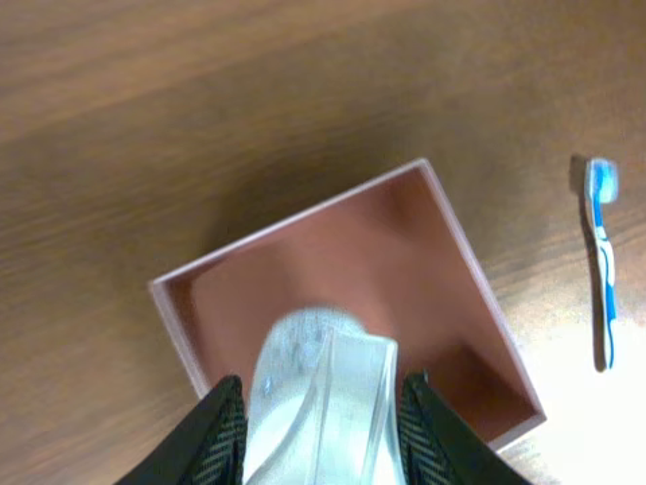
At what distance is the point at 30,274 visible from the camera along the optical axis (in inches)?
13.75

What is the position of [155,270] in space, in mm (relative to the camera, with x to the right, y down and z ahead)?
(-137, 23, 357)

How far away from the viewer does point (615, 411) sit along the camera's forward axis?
37.9 cm

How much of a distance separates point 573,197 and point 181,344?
0.355m

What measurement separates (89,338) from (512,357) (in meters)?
0.318

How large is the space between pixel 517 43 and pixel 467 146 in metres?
0.113

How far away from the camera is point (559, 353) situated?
1.245 feet

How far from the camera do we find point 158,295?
0.269 m

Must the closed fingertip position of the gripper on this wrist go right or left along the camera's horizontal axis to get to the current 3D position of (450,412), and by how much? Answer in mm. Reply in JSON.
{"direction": "right", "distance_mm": 22}

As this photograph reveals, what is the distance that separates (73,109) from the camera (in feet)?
1.196

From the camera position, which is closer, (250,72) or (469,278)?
(469,278)

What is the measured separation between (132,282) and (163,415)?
109 mm

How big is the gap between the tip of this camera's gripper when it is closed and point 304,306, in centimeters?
27.0

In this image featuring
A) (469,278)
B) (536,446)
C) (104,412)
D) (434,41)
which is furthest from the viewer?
(434,41)

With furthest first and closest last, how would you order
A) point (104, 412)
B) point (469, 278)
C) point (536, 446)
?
1. point (536, 446)
2. point (104, 412)
3. point (469, 278)

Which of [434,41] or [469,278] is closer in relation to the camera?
[469,278]

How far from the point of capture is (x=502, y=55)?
1.320 ft

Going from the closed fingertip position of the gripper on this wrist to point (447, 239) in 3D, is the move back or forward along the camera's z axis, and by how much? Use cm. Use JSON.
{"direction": "forward", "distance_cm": 20.8}

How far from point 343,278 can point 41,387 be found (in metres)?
0.254

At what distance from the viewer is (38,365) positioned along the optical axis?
1.125ft

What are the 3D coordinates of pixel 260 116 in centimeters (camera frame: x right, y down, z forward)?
(-5.4, -10.8, 37.8)

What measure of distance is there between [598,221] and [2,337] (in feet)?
1.665

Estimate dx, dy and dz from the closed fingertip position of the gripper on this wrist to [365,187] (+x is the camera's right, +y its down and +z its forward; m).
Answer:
(0.029, -0.071, 0.200)

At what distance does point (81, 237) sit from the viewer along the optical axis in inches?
13.98

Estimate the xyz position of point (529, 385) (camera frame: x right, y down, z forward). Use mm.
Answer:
(136, 94, 284)

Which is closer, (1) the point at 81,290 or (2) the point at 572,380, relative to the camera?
(1) the point at 81,290

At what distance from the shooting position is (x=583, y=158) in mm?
399
